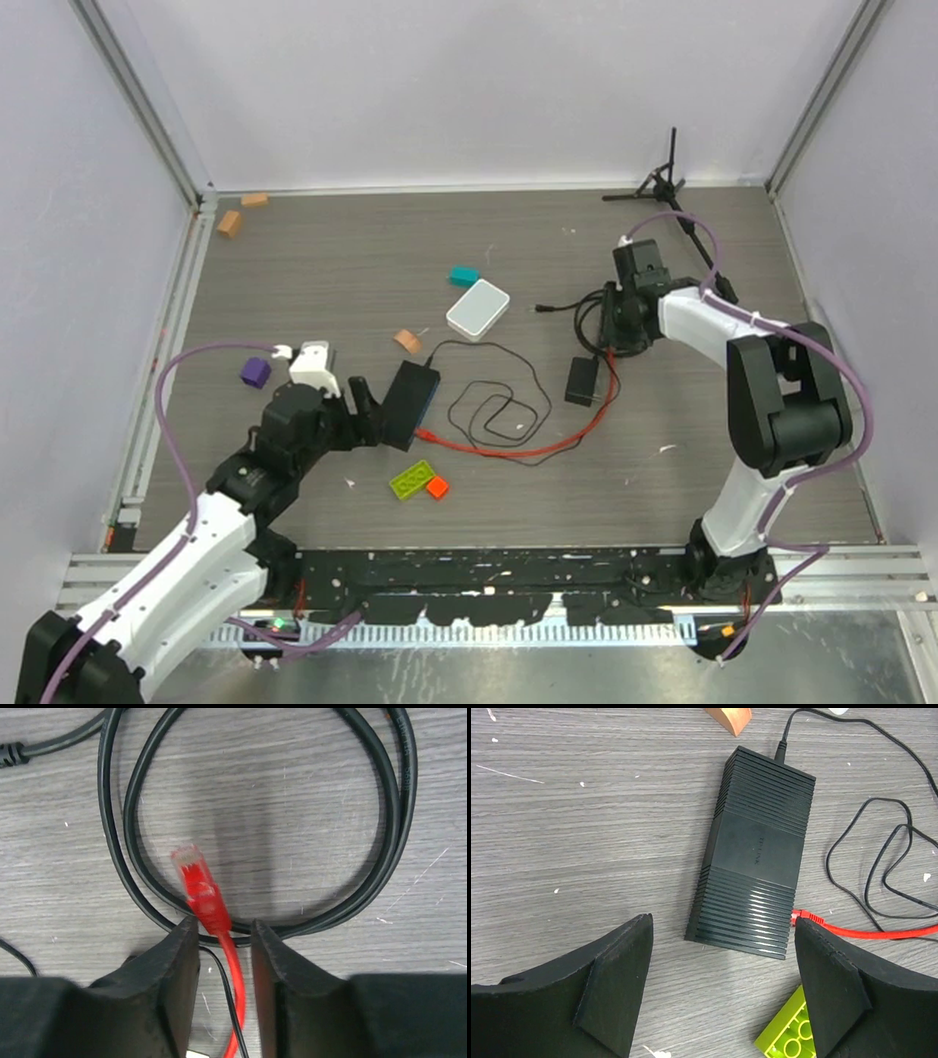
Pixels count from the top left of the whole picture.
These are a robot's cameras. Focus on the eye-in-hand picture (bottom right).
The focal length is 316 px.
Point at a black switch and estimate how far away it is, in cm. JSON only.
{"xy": [754, 853], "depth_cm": 21.3}
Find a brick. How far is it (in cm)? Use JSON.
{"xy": [787, 1036], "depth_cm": 21.4}
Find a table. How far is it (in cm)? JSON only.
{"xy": [529, 839], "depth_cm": 19.5}
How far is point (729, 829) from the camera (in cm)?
20.9
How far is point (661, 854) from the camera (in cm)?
22.1
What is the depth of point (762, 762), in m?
0.223
